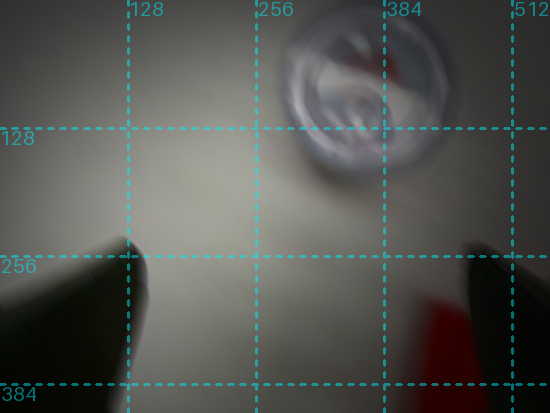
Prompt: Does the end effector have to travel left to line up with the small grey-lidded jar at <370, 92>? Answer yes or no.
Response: No

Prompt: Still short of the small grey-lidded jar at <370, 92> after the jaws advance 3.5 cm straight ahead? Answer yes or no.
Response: Yes

